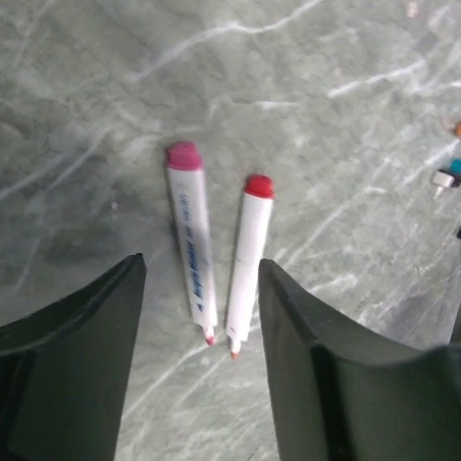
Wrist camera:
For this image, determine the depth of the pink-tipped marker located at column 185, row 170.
143 mm
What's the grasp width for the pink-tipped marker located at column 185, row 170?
13 mm
